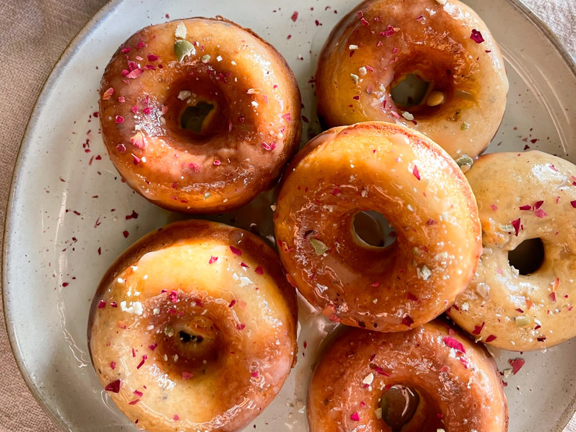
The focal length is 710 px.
Let me know the depth of the donut located at (400, 200). No need to be exact. Answer: Roughly 0.26 meters
What is the direct line distance between the donut located at (400, 200) and the surface at (264, 201)? No need to be exact. Answer: Roughly 0.08 meters
Looking at this photo, what's the depth of the surface at (344, 45)? No need to be exact. Answer: Roughly 0.29 meters
What is the Euclidean distance between the surface at (190, 162) and the surface at (54, 251)? No need to be exact. Answer: Roughly 0.08 meters
Is the surface at (264, 201) nearer the camera than the surface at (190, 162) is? Answer: No
